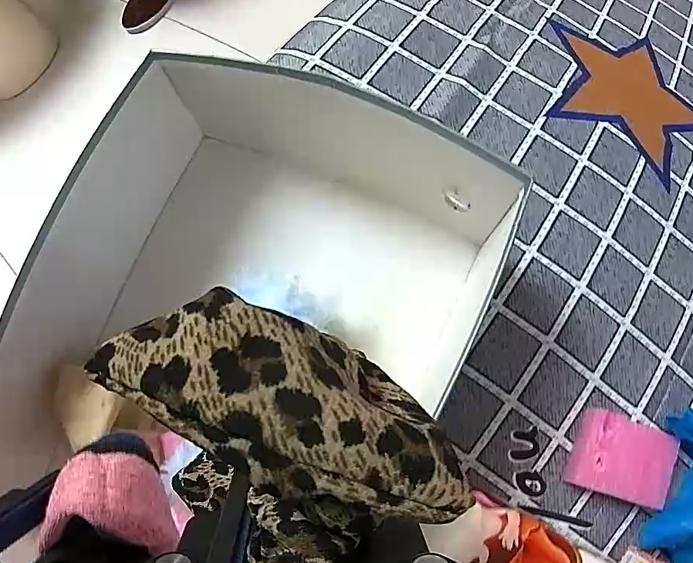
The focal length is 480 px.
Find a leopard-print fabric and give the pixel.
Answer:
(284, 397)

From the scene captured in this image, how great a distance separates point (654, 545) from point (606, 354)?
0.12 metres

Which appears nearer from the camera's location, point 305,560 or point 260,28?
point 305,560

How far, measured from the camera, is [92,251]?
0.24 metres

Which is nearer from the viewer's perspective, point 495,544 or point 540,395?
point 495,544

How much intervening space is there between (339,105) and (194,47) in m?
1.01

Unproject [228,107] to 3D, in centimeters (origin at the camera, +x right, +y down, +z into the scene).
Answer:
(-6.4, -10.1, 25.4)

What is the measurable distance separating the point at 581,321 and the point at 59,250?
0.992ft

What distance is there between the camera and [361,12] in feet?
1.07

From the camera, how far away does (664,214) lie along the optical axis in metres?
0.28

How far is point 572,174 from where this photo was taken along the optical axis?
29.4 centimetres

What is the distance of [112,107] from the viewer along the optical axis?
0.21 m

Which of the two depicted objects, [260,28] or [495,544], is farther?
[260,28]

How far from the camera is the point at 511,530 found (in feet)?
0.61

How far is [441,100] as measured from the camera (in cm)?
31.1

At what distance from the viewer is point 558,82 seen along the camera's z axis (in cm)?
31.1

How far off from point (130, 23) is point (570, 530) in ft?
4.47

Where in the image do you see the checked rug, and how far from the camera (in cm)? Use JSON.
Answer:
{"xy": [608, 227], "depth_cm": 28.4}

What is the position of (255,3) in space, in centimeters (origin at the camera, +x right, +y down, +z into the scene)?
(-21.0, -71.6, 104.7)
